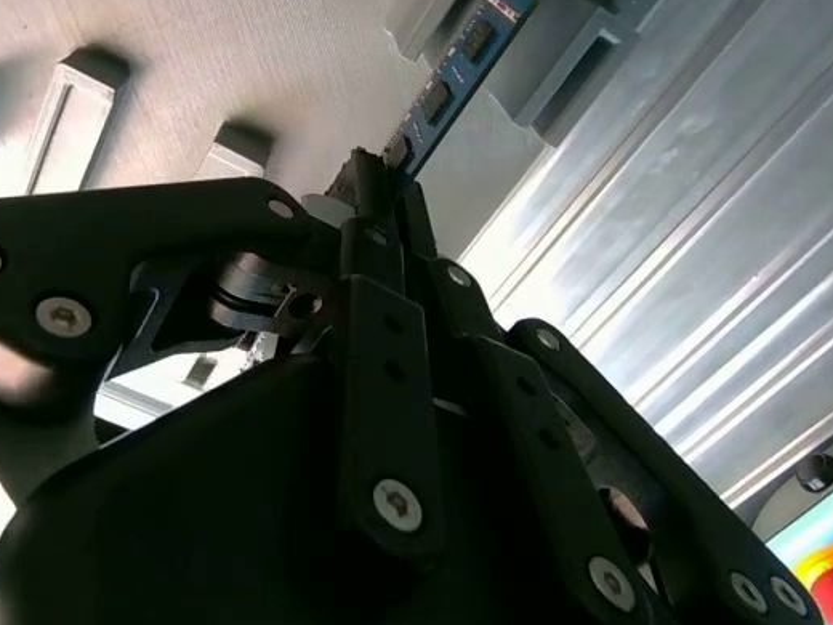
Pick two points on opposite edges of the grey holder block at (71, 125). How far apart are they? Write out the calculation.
Actual size ~ 1.8 cm
Opposite edges: (40, 112), (100, 137)
Size in the image = sqrt((100 - 40)**2 + (137 - 112)**2) = 65 px
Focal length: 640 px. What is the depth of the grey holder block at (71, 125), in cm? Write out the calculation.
Depth = focal length * actual size / size in the image = 640 * 1.8 / 65 = 17.7 cm
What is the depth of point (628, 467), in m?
0.101
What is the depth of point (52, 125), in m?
0.183
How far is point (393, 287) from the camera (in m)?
0.112
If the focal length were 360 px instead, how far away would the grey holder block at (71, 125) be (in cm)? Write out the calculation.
Depth = focal length * actual size / size in the image = 360 * 1.8 / 65 = 10.0 cm
